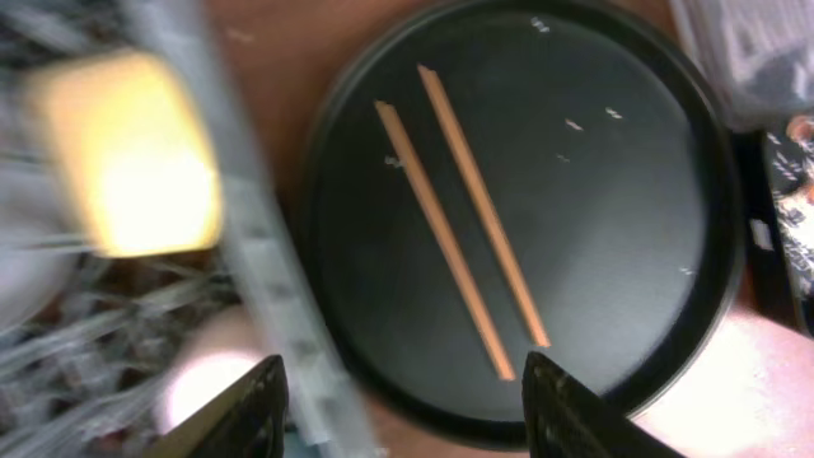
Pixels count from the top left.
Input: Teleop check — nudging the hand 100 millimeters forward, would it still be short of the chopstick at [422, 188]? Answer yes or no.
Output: Yes.
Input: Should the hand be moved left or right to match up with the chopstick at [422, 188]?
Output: Right.
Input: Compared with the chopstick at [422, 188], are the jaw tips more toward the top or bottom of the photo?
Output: Bottom.
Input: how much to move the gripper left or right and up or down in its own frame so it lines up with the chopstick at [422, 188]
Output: Right 12 millimeters / down 43 millimeters.
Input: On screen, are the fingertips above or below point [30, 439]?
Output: Above.
